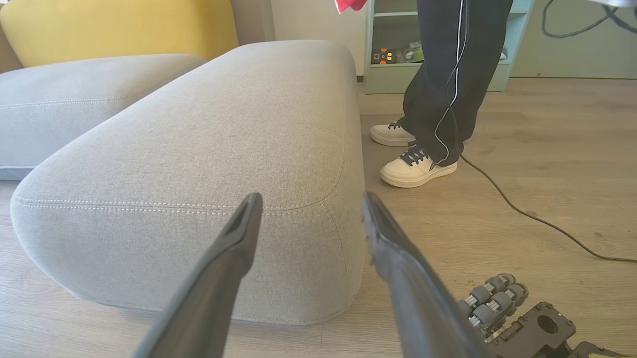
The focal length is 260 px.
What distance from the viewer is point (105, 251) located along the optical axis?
0.350 metres

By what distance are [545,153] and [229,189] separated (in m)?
1.180

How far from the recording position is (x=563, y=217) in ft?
2.317

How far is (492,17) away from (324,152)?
51.7cm

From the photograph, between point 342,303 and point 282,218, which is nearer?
point 282,218

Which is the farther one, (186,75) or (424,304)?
(186,75)

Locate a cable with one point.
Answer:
(533, 217)

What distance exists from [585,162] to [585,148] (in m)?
0.119

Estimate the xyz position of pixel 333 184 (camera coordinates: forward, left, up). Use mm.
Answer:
(345, -19, -7)

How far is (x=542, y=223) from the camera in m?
0.697

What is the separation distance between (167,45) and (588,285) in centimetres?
160.7

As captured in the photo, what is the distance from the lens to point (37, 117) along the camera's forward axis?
0.737 metres

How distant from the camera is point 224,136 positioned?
0.392 meters

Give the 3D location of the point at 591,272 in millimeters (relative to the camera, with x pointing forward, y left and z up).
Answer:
(569, -639, -221)

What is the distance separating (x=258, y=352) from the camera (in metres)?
0.484

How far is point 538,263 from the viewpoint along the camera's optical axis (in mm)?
602

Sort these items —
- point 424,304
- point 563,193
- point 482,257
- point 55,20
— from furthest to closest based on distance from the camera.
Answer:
point 55,20
point 563,193
point 482,257
point 424,304

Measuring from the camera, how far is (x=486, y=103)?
4.415 feet
